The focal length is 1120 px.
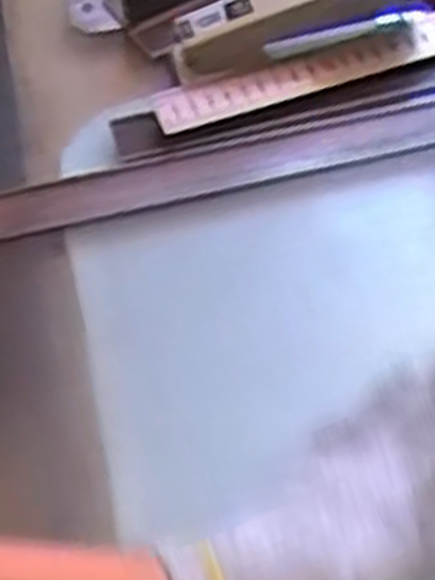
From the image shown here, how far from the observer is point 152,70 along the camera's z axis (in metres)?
0.651

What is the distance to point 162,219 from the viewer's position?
0.588 metres

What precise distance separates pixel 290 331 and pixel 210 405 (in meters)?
0.057

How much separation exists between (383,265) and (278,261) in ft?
0.175

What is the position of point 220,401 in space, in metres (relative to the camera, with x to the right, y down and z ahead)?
(0.001, 0.053, 0.524)

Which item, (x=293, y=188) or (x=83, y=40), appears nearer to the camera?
(x=293, y=188)

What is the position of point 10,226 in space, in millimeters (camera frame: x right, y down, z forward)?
(-107, -32, 578)

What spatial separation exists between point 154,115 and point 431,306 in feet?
0.602

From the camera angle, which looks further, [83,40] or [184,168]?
[83,40]

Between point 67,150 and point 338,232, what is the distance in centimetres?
15.7

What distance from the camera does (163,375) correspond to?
536mm

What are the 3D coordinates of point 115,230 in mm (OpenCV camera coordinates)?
(-53, -30, 583)

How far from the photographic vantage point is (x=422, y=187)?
0.601m

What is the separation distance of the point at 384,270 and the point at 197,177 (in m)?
0.113

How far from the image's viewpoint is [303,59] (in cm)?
63.4

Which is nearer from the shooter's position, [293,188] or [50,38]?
[293,188]

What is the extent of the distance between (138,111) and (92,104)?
35 millimetres

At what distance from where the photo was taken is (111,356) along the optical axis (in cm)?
54.5

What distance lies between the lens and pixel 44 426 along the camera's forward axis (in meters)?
0.532

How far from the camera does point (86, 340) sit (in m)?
0.551

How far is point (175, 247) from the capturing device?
0.577 metres
